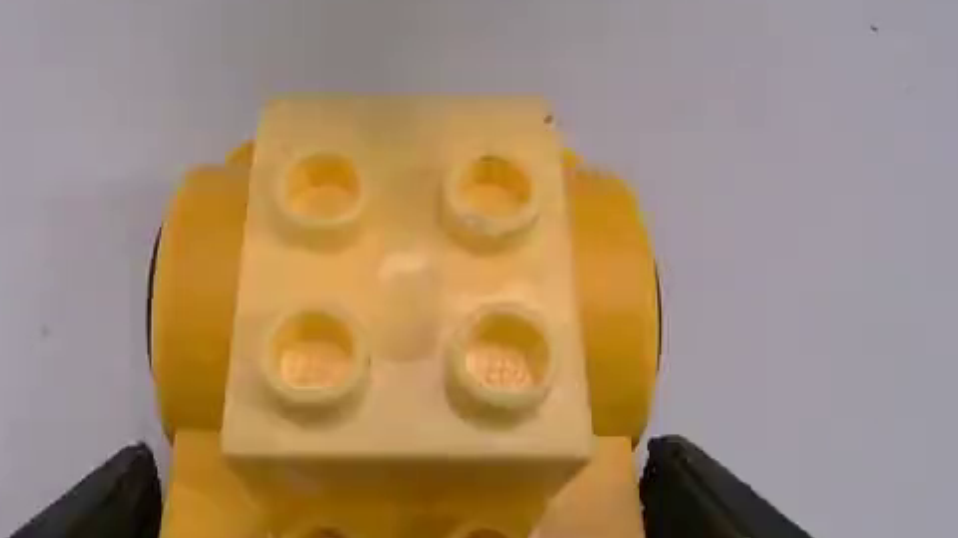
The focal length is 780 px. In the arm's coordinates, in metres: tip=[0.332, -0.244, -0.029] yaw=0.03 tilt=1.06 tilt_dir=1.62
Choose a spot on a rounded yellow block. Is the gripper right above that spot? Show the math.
Rounded yellow block: pixel (616, 285)
Where the gripper would land: (405, 485)
Error right in the picture ≈ 0.024 m
Error up in the picture ≈ 0.014 m
Picture right, in the arm's axes = (cos(yaw), sin(yaw)) = (cos(0.03), sin(0.03)) = (1.000, 0.030)
Picture up, in the arm's axes = (-sin(yaw), cos(yaw)) = (-0.030, 1.000)
Move = error right * picture right + error up * picture up = 0.024 * (1.000, 0.030) + 0.014 * (-0.030, 1.000) = (0.024, 0.015) m
New position = tip + move = (0.332, -0.244) + (0.024, 0.015) = (0.356, -0.229) m
Distance to move = sqrt(0.024^2 + 0.015^2) = 0.028 m
Lined up (within 0.02 m)? 0.028 >= 0.02, so no
